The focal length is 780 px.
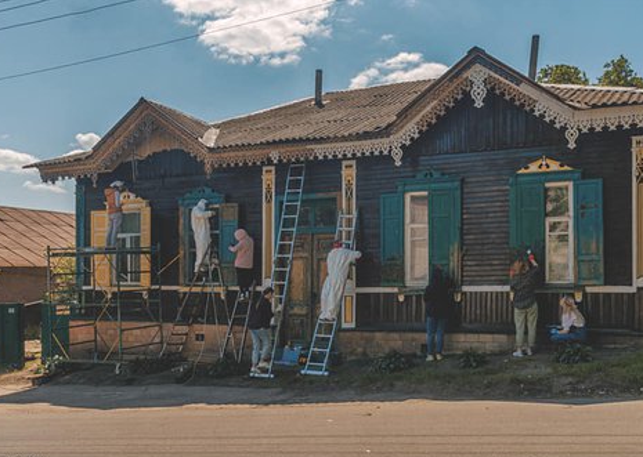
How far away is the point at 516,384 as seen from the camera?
12.4 m

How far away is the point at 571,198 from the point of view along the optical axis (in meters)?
14.4

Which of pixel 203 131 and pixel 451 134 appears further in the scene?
pixel 203 131

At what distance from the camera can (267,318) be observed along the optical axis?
50.0ft

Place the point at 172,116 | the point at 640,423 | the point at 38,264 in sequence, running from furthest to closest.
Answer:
the point at 38,264, the point at 172,116, the point at 640,423

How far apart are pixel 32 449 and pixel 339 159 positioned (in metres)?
9.46

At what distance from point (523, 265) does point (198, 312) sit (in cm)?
773

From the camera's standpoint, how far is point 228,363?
16.1m

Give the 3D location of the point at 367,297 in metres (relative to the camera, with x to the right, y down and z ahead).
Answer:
(0.96, 1.45, 16.41)

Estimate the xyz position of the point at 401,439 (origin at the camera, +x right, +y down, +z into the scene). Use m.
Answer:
(0.90, 2.38, 8.86)

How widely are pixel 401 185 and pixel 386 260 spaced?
1.57m

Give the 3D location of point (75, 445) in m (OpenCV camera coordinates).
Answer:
(-2.95, 2.60, 9.36)

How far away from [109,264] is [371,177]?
6885 mm

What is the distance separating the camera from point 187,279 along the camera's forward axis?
18.5 metres

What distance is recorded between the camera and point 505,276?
1498 centimetres

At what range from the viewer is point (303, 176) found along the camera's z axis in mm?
17110

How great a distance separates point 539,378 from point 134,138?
11.1m

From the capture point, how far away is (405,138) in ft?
51.5

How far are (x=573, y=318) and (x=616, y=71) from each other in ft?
75.2

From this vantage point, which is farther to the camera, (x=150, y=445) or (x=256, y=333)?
(x=256, y=333)

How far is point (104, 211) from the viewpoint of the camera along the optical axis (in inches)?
772

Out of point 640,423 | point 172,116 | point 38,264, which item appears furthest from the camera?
point 38,264
